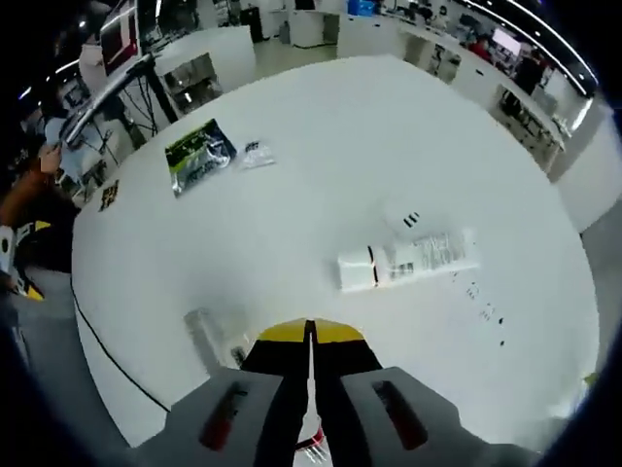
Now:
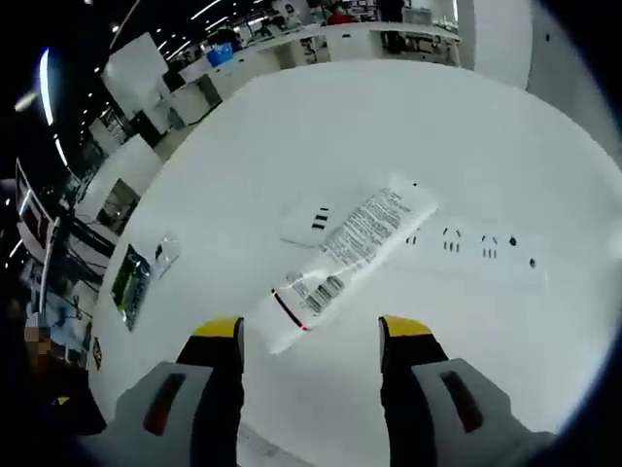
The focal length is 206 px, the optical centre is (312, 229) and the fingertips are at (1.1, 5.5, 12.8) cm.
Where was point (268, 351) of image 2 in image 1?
[340, 288]
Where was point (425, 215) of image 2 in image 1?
[469, 265]
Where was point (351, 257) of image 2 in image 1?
[426, 260]
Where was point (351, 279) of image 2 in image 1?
[418, 272]
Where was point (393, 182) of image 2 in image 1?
[466, 231]
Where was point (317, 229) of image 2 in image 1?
[405, 224]
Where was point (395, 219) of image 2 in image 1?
[456, 256]
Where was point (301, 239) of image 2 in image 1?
[392, 225]
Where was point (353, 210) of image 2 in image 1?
[439, 232]
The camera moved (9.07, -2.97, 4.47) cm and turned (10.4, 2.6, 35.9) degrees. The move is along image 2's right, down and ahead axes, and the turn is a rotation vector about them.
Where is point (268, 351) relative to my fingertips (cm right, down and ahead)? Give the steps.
In image 1: (340, 288)
Lens distortion: too large to triangulate
Depth by eye ≈ 14.8 cm
Right of the camera ≈ -3.7 cm
Down from the camera ≈ 10.2 cm
Offset = (right, down, depth) - fingertips = (-3.7, 10.2, 14.8) - (1.1, 5.5, 12.8) = (-4.8, 4.7, 2.0) cm
Between the fingers? no
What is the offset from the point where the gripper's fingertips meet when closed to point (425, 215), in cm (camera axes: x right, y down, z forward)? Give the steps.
In image 1: (469, 265)
Lens distortion: too large to triangulate
Depth by eye ≈ 17.0 cm
Right of the camera ≈ 10.4 cm
Down from the camera ≈ -1.3 cm
Offset = (right, down, depth) - fingertips = (10.4, -1.3, 17.0) - (1.1, 5.5, 12.8) = (9.3, -6.8, 4.2) cm
Between the fingers? no
